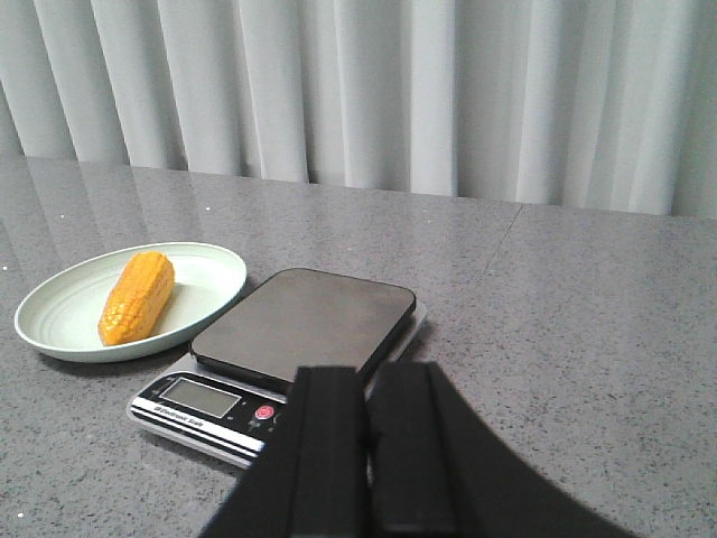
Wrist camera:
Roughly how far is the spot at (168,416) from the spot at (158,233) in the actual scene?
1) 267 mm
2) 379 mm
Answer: 2
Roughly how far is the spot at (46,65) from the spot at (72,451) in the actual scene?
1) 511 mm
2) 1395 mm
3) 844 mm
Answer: 3
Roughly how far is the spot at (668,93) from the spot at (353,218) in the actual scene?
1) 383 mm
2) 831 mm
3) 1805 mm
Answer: 1
